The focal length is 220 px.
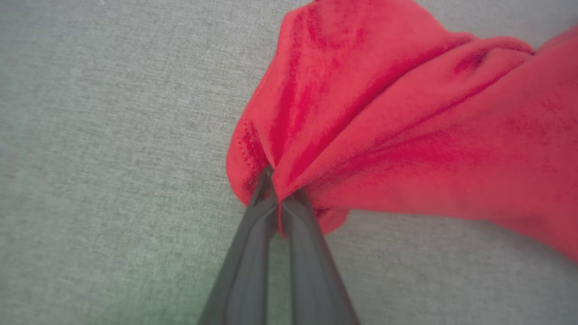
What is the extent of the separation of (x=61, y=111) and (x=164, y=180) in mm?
67

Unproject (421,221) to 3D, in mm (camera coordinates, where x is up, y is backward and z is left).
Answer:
(-32, -105, -64)

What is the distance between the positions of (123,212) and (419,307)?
0.14 meters

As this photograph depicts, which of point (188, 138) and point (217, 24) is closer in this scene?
point (188, 138)

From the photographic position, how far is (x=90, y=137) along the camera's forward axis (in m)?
0.10

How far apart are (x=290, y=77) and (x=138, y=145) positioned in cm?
8.0

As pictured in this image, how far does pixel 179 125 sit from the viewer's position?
10.8cm

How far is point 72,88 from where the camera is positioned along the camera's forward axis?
0.11m

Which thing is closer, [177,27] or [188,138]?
[188,138]

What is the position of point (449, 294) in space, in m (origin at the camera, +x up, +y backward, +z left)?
(-0.064, -0.098, -0.075)

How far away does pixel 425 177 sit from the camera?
99mm

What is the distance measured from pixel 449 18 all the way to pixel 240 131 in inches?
6.67

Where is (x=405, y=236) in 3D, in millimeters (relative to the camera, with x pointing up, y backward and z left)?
(-38, -102, -56)

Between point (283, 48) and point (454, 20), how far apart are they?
13.3 cm

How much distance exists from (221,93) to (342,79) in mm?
62

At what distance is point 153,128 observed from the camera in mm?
106

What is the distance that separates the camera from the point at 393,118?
9.6cm

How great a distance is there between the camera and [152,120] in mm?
107

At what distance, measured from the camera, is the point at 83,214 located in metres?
0.09

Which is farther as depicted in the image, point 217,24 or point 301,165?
point 217,24

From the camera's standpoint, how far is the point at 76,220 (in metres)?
0.09
